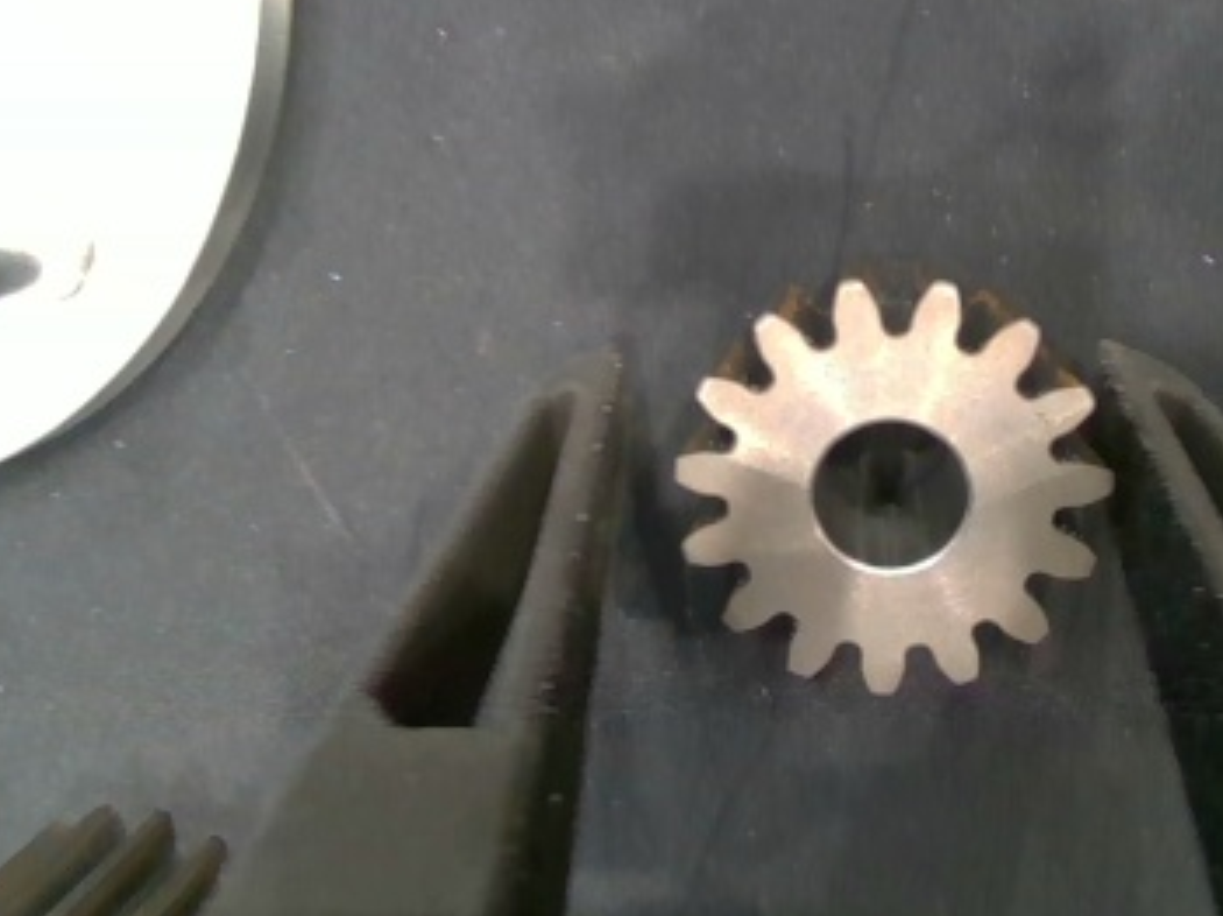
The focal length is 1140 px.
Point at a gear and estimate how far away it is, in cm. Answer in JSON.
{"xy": [892, 484], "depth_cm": 12.8}
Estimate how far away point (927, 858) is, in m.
0.15
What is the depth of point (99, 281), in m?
0.13
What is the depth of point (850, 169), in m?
0.13
